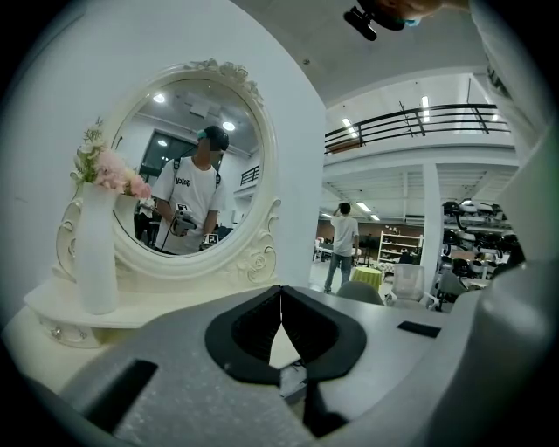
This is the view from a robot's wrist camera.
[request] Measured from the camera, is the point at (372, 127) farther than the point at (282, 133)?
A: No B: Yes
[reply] B
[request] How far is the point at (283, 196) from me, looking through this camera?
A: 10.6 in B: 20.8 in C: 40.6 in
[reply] B
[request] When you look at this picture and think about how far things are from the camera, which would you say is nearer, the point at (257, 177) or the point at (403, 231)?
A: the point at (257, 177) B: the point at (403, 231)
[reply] A
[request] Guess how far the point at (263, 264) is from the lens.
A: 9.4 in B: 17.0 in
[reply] B
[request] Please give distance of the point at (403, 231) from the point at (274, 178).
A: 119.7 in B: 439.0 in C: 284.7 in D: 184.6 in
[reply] C
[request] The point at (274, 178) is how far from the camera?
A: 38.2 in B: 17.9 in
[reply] B
